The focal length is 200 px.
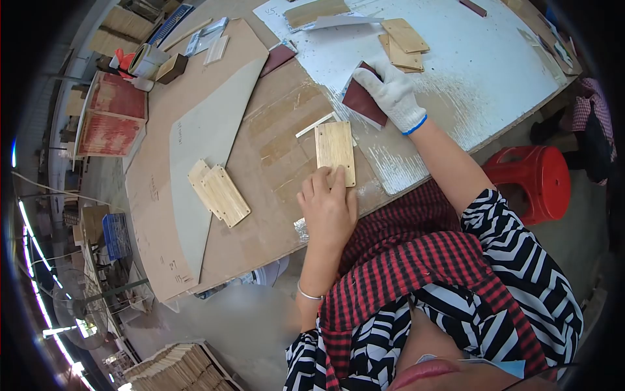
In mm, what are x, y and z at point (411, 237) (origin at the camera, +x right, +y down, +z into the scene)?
(191, 61, 373)

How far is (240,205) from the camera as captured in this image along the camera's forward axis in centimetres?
39.1

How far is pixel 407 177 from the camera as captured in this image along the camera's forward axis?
1.045 ft

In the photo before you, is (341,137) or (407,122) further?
(341,137)

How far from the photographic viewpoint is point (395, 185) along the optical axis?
1.061ft

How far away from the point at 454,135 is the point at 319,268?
0.337m

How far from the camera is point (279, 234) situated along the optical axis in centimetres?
38.6

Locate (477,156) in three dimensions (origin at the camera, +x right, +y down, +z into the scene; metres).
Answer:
(0.992, -0.315, 0.914)

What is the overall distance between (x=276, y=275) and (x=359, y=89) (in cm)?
89.1

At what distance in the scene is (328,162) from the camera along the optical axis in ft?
1.134

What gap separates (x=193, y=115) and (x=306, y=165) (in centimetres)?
37.3

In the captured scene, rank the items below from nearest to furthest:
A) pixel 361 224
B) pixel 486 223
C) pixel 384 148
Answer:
pixel 486 223 → pixel 384 148 → pixel 361 224

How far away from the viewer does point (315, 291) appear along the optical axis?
301mm

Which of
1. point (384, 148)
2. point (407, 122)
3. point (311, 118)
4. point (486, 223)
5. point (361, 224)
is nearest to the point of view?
point (486, 223)

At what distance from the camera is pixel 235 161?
0.403m

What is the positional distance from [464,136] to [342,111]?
24.0 centimetres

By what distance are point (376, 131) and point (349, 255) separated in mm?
277

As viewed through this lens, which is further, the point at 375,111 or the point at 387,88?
the point at 375,111

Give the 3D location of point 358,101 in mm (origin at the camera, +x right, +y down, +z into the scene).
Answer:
(63, -161, 272)

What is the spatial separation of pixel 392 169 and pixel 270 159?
230mm

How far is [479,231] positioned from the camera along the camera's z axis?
0.221 m

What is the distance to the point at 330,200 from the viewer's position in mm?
290

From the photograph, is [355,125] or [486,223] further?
[355,125]
